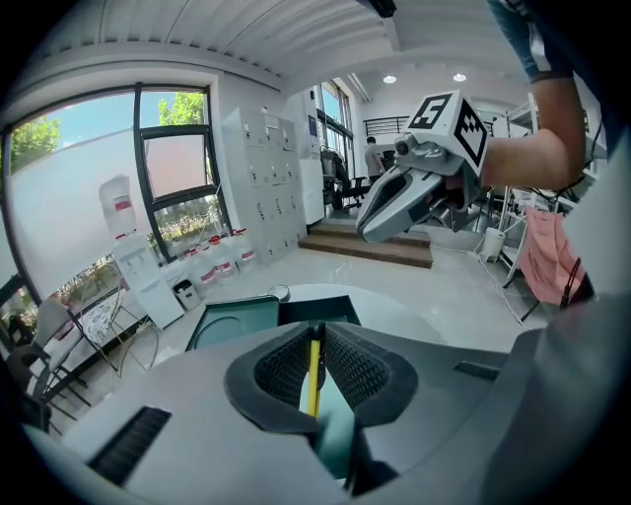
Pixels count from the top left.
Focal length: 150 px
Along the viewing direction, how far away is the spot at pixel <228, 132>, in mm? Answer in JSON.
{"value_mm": 1432}
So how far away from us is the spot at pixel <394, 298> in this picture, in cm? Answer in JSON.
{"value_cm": 131.6}
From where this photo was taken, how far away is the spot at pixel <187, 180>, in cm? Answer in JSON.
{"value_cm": 160.7}
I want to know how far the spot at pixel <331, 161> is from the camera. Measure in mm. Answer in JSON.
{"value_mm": 3511}
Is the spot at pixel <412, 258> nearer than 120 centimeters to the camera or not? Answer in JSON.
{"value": false}
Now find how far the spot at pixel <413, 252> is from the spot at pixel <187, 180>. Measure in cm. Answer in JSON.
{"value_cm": 328.6}
